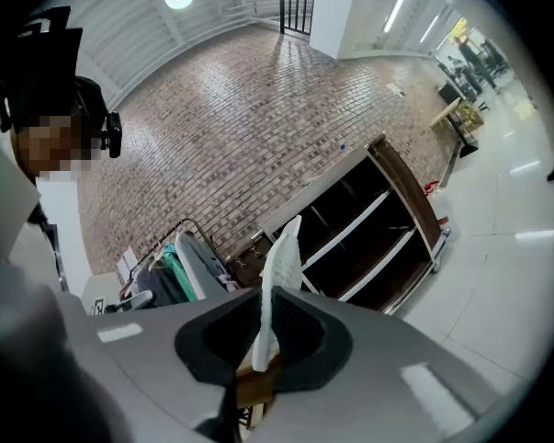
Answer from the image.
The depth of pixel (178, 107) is 126.7 cm.
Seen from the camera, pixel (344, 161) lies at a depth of 70.2 cm.
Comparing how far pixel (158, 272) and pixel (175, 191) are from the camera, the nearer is pixel (158, 272).
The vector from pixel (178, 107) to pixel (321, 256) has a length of 235.1 cm.
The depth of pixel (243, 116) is 124.6 cm.
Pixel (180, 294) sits 80.4 cm from the camera.
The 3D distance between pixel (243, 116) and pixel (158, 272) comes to 165.7 cm.
